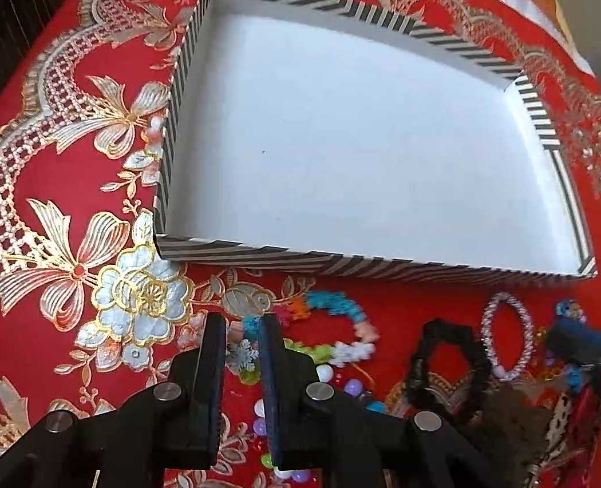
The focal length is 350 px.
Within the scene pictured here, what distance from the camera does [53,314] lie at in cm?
14.7

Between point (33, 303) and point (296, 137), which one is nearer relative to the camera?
point (33, 303)

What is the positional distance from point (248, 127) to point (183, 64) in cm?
5.7

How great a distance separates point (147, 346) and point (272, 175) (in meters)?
0.12

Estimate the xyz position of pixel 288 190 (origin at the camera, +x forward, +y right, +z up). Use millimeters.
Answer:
(205, -7, 31)

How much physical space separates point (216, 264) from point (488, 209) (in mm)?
208

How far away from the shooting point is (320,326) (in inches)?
7.24

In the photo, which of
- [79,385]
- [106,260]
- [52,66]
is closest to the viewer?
[79,385]

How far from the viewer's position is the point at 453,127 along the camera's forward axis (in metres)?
0.27

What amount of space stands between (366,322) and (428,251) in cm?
6.6

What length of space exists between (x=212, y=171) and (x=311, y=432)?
0.525ft

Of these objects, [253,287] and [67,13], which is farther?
[67,13]

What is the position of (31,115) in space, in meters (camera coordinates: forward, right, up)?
(0.178, -0.180, 0.091)

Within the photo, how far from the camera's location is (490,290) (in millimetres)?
223

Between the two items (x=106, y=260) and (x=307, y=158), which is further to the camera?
(x=307, y=158)

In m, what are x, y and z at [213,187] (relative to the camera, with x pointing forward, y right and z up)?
(0.192, -0.048, 0.032)

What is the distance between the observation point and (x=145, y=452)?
0.171 ft

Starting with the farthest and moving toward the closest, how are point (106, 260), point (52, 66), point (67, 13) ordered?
point (67, 13) → point (52, 66) → point (106, 260)

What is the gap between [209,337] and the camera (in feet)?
0.33

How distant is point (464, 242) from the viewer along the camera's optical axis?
229mm

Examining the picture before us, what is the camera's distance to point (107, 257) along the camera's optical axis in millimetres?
165

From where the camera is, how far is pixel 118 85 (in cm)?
20.4

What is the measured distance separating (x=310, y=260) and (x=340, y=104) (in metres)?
0.14
